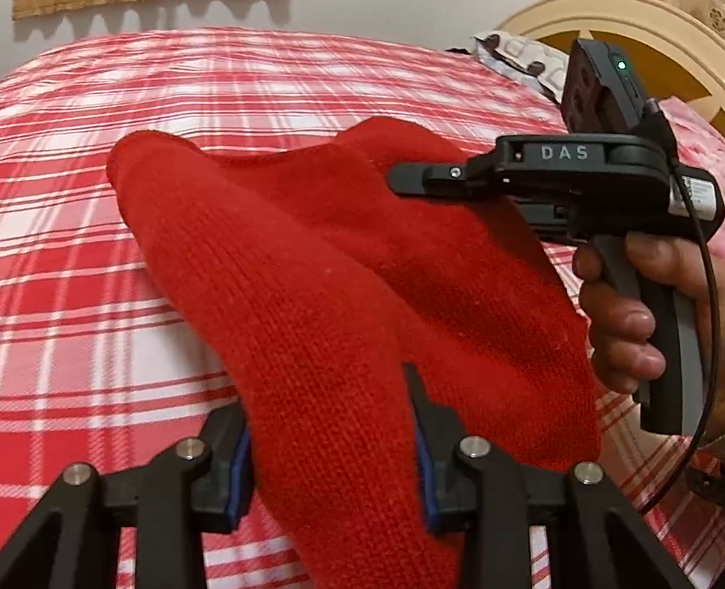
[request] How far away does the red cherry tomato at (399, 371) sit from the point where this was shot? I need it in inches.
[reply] No red cherry tomato visible
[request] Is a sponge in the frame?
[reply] No
